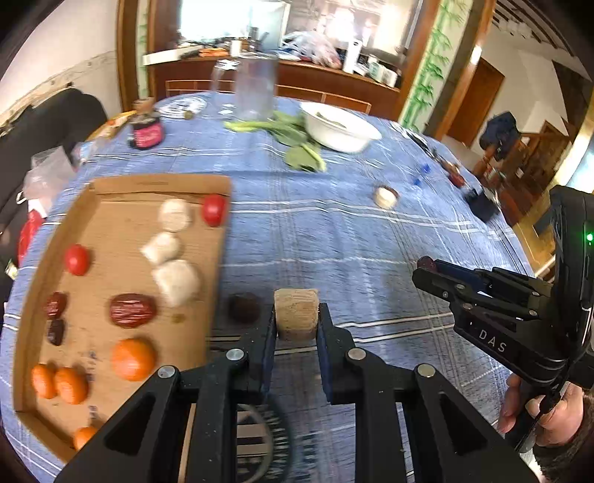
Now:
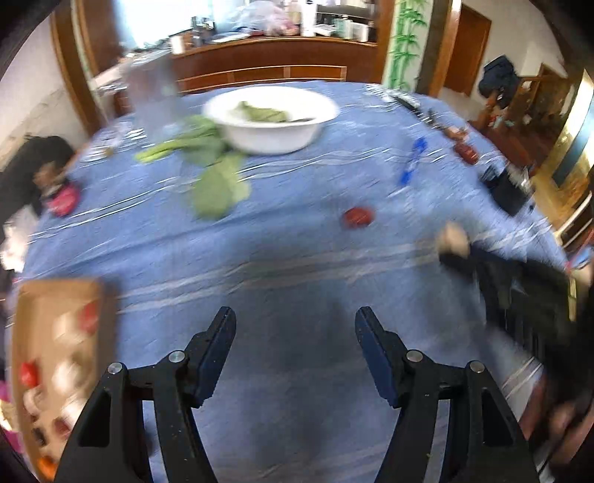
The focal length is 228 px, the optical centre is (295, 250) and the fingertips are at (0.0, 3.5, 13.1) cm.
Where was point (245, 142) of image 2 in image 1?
[324, 138]
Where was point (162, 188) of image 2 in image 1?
[260, 149]
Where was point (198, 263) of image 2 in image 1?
[298, 195]
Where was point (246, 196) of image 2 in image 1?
[325, 169]
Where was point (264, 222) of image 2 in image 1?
[338, 184]
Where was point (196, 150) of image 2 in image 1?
[282, 133]
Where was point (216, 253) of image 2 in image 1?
[311, 191]
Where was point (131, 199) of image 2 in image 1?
[229, 150]
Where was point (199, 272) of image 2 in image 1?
[299, 199]
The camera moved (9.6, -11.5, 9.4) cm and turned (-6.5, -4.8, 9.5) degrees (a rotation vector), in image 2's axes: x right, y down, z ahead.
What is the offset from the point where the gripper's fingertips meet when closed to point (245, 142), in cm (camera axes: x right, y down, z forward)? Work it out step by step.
Same point in image 1: (324, 138)
Lens distortion: too large to triangulate
Depth ≈ 22.7 cm
Right of the camera ≈ -5.5 cm
Down from the camera ≈ -11.9 cm
From the fingertips = (right, down, depth) − fingertips = (-5.5, -11.9, 22.7) − (0.0, 3.5, 13.1) = (-5.5, -15.4, 9.6) cm
Between the fingers? no
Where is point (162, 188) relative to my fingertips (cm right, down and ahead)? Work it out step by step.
Same point in image 1: (260, 149)
Lens distortion: too large to triangulate
Depth ≈ 22.7 cm
Right of the camera ≈ -15.7 cm
Down from the camera ≈ -7.2 cm
From the fingertips = (right, down, depth) − fingertips = (-15.7, -7.2, 22.7) − (0.0, 3.5, 13.1) = (-15.7, -10.7, 9.6) cm
Between the fingers? no
